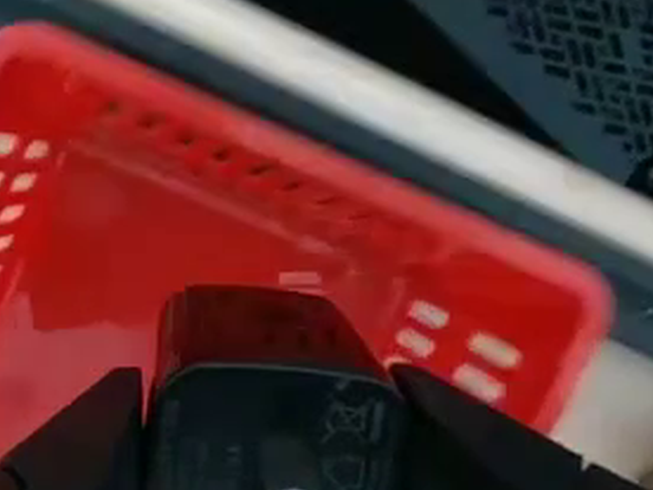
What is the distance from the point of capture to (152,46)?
0.146 meters

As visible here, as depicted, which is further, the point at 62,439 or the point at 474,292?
the point at 474,292

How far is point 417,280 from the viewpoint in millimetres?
176

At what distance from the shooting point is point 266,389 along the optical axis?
93 millimetres

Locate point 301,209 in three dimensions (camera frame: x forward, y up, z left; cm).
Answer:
(15.9, 0.7, 0.6)

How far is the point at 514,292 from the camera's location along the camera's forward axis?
14.5cm

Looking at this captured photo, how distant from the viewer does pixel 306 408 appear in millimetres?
94

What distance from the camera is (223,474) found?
0.306 ft

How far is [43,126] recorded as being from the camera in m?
0.138

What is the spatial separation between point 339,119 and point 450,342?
51mm

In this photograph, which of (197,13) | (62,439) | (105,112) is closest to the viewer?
(62,439)

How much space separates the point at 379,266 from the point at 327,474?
8.7 cm

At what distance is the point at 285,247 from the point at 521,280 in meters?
0.057

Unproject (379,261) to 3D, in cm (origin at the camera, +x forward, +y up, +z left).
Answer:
(17.7, -0.4, -1.1)

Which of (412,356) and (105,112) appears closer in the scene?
(105,112)

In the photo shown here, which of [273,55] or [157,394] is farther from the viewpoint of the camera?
[273,55]

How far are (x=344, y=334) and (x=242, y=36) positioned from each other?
0.074 metres

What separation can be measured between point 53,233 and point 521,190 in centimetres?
10.3

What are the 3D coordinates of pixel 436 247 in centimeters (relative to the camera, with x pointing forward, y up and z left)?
(14.2, 0.0, -1.9)

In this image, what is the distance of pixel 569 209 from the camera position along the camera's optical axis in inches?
7.13

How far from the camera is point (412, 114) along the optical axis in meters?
0.168

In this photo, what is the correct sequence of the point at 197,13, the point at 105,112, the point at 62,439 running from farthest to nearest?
the point at 197,13, the point at 105,112, the point at 62,439

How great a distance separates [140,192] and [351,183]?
6.1 cm
